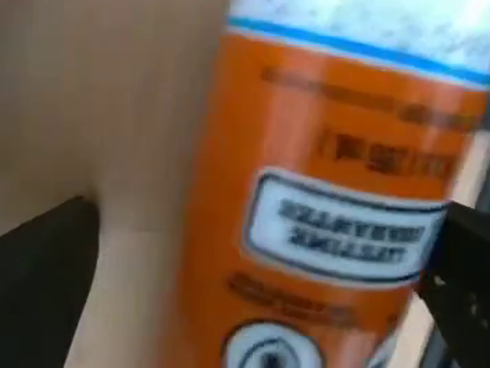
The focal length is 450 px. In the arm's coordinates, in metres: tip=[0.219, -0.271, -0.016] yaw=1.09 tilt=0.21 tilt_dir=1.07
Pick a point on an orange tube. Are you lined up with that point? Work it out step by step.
Orange tube: pixel (336, 189)
Where the gripper would land: (242, 202)
Offset right in the picture ≈ 0.001 m
Offset up in the picture ≈ 0.023 m
Picture right, in the arm's axes = (cos(yaw), sin(yaw)) = (cos(1.09), sin(1.09)) = (0.462, 0.887)
Picture up, in the arm's axes = (-sin(yaw), cos(yaw)) = (-0.887, 0.462)
Move = offset right · picture right + offset up · picture up = 0.001 · (0.462, 0.887) + 0.023 · (-0.887, 0.462) = (-0.020, 0.012) m
Target = tip + move = (0.219, -0.271) + (-0.020, 0.012) = (0.199, -0.259) m
Length of the move = √((-0.020)² + 0.012²) = 0.023 m
Lined up (within 0.02 m)? 0.023 ≥ 0.02, so no
